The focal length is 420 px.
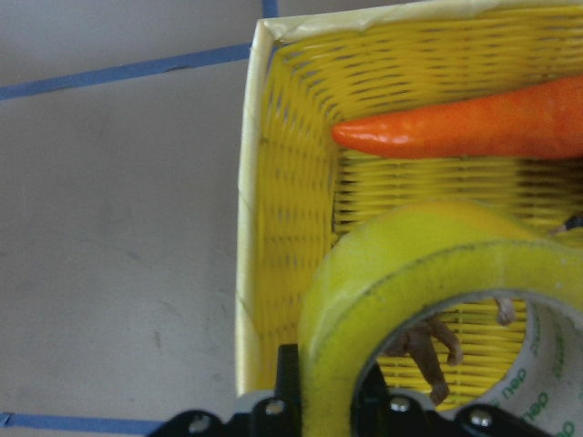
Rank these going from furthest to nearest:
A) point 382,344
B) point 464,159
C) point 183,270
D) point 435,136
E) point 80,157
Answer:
point 80,157
point 183,270
point 464,159
point 435,136
point 382,344

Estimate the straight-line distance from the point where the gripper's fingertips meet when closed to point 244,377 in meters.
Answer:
0.049

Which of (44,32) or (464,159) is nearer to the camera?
(464,159)

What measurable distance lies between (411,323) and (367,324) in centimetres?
1.3

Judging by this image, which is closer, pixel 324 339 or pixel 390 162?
pixel 324 339

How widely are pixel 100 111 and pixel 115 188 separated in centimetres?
5.6

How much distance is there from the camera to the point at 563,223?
0.216m

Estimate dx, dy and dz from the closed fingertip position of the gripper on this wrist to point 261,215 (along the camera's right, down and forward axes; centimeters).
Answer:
(-2.7, -6.0, 4.0)

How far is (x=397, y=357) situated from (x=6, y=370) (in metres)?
0.277

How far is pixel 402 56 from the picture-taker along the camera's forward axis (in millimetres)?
202

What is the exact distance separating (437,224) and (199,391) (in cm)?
20.2

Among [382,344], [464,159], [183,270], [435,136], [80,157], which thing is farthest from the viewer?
[80,157]

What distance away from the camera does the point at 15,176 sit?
0.309 m

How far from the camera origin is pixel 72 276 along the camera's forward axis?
0.966 ft

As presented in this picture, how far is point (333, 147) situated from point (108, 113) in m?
0.163

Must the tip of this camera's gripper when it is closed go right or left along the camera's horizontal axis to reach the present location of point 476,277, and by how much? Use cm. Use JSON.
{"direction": "right", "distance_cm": 3.8}

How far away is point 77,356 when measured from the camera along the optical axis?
0.291 metres

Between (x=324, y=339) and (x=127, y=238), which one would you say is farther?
(x=127, y=238)

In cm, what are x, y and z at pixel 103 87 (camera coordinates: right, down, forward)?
(-13.2, -9.2, 29.4)

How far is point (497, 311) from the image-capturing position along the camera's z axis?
0.219m

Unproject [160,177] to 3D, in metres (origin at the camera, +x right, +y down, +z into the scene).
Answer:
(-0.088, -0.029, 0.281)

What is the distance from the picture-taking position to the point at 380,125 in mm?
214

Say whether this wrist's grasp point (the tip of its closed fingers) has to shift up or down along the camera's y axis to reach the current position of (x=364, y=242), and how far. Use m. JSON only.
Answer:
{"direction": "up", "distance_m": 0.050}

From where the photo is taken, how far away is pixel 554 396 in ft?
0.528

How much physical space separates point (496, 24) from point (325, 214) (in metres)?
0.121

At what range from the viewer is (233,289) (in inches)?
10.48

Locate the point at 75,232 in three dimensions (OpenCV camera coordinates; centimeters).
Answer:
(-15.2, 0.9, 29.5)
